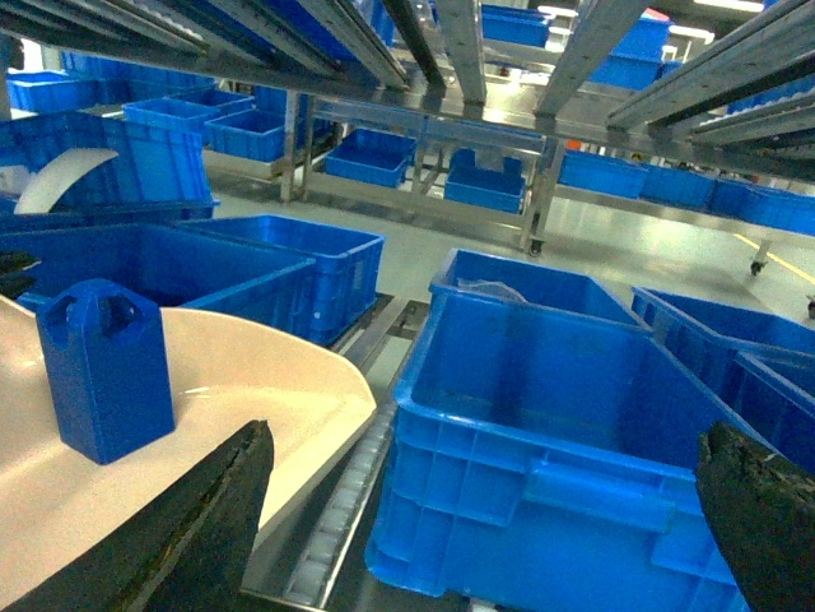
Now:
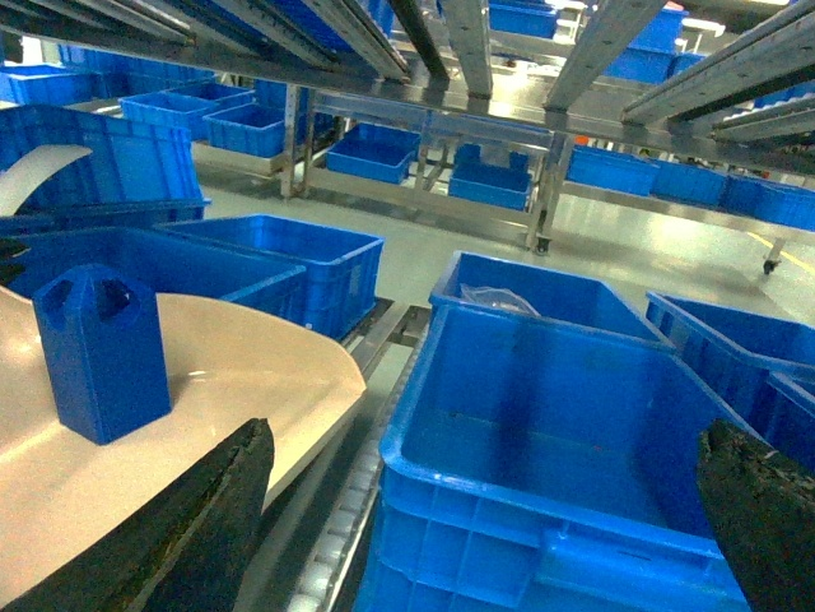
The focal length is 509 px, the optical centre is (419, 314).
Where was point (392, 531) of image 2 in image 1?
[404, 465]
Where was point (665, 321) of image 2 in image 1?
[648, 312]
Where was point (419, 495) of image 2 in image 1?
[427, 432]
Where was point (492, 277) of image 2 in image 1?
[486, 272]
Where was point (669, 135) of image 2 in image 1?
[650, 139]
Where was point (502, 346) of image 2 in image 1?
[496, 330]
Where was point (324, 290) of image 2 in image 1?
[331, 281]
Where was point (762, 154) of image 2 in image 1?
[736, 157]
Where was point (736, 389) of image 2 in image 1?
[710, 368]
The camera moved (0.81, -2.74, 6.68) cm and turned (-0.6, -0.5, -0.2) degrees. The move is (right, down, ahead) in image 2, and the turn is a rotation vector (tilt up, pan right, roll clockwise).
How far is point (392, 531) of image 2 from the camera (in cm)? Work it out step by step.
Match in image 1: (404, 465)
Lens distortion: small
With the camera's turn undone = (404, 465) rotated by (0.6, 0.5, 0.2) degrees = (408, 459)
Shift in y = 459 - 531 = -72 px
Pixels from centre = 459 - 314 = 145 px
Depth = (focal length * move down - pixels from centre * move ahead) / shift = (509 * (-2.74) - 145 * 6.68) / (-72) = (-1394.66 - 968.6) / (-72) = -2363.26 / (-72) = 32.8 cm
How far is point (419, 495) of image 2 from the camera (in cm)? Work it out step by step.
Match in image 1: (427, 432)
Lens distortion: small
With the camera's turn undone = (427, 432) rotated by (0.6, 0.5, 0.2) degrees = (431, 426)
Shift in y = 426 - 495 = -69 px
Pixels from centre = 426 - 314 = 112 px
Depth = (focal length * move down - pixels from centre * move ahead) / shift = (509 * (-2.74) - 112 * 6.68) / (-69) = (-1394.66 - 748.16) / (-69) = -2142.82 / (-69) = 31.1 cm
